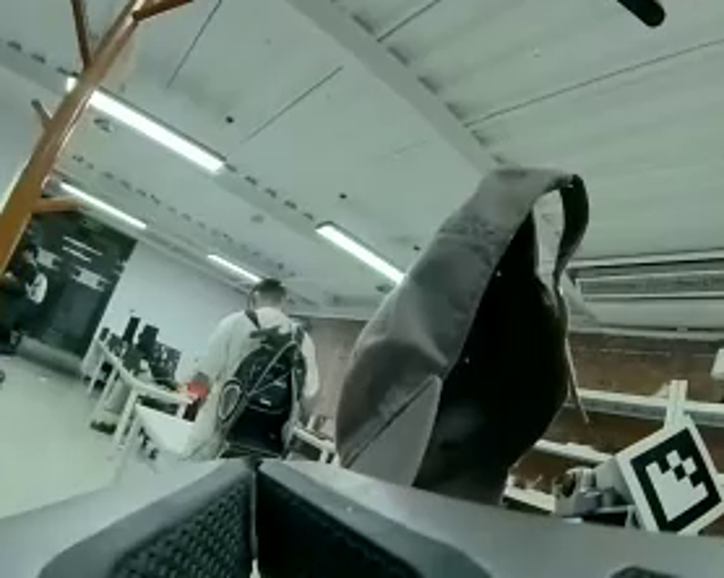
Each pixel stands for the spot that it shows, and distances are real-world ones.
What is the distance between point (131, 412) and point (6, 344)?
70.43 inches

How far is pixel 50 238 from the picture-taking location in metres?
4.04

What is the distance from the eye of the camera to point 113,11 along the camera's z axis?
5.667 ft

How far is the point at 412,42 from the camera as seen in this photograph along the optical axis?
178.5 centimetres

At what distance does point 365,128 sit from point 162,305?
11.285 ft

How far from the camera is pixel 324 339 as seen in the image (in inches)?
211.84

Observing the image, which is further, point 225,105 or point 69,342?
point 69,342

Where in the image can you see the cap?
(472, 342)

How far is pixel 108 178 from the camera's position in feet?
13.10

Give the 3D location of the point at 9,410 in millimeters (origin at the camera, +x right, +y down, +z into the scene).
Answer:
(-3138, 1198, 2596)

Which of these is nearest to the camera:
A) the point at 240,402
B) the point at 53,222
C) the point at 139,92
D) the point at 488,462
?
the point at 488,462

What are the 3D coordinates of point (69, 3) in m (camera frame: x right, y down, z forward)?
(-1.709, -1.828, 1.650)

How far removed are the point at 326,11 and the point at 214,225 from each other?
3.58 meters

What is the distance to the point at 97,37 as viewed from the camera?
6.367 feet

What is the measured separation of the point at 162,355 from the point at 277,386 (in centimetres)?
237.0

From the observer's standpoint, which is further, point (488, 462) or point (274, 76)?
point (274, 76)

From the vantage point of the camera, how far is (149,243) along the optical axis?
4.36 m

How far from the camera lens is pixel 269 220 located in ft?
13.16
